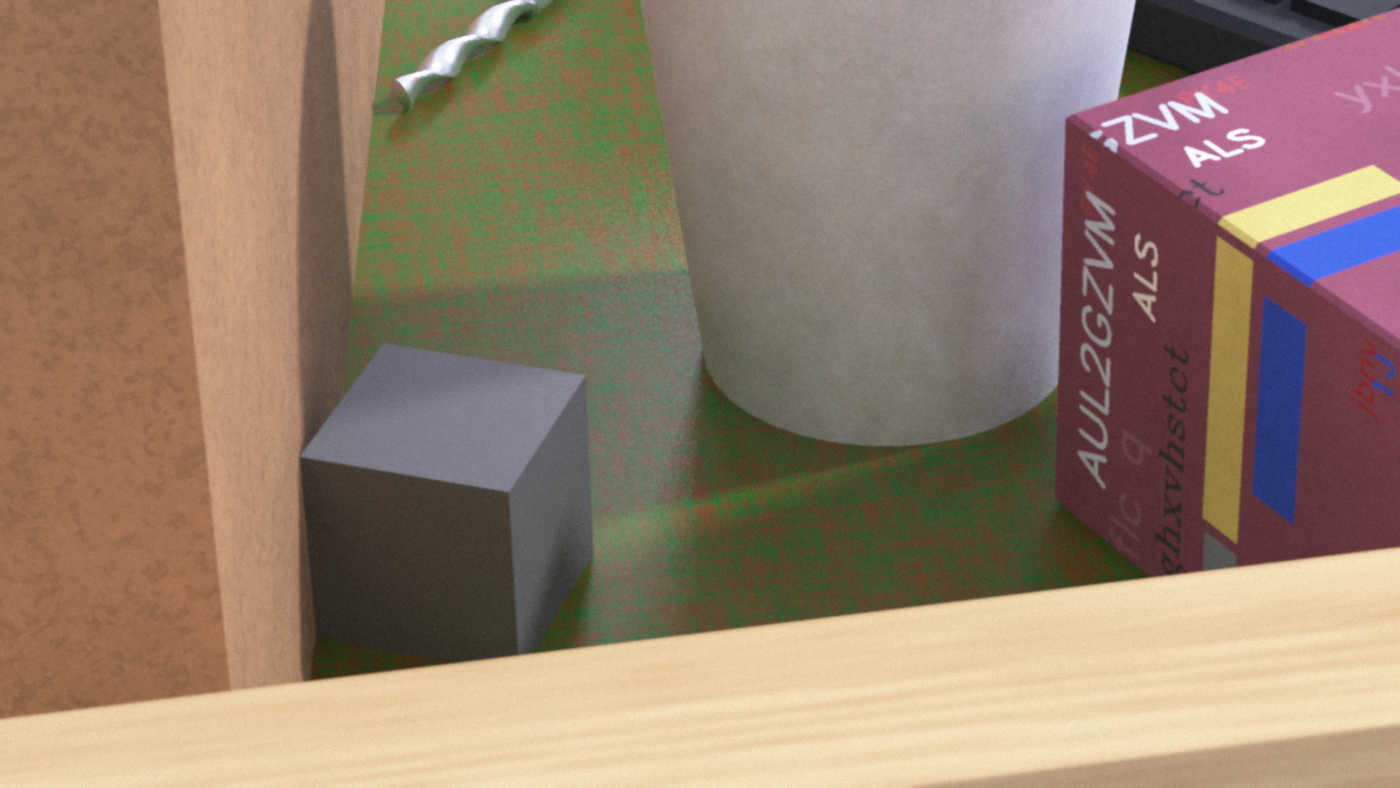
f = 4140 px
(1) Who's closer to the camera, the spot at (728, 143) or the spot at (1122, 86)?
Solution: the spot at (728, 143)
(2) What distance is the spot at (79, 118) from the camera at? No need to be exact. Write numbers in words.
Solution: forty-four centimetres
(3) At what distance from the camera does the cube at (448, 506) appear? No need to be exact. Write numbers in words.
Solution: fifty-six centimetres
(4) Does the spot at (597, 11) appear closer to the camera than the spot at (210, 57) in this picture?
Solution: nope
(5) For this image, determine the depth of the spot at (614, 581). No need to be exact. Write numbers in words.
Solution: fifty-nine centimetres
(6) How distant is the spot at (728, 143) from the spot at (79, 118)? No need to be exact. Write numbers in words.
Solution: seventeen centimetres
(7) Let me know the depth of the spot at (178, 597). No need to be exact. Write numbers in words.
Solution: forty-seven centimetres
